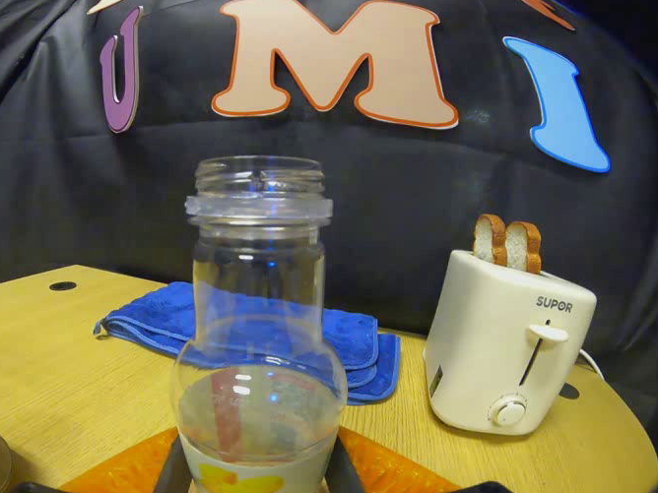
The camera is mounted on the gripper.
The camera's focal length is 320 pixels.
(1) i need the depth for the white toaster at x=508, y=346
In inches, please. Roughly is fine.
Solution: 8 inches
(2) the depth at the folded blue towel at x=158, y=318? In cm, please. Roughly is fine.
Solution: 33 centimetres
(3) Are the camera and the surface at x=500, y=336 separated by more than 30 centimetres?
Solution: no
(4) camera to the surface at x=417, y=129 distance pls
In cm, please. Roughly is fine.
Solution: 39 centimetres
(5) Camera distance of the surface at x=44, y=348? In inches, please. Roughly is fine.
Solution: 9 inches
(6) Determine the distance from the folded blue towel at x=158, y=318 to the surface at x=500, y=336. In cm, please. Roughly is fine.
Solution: 36 centimetres
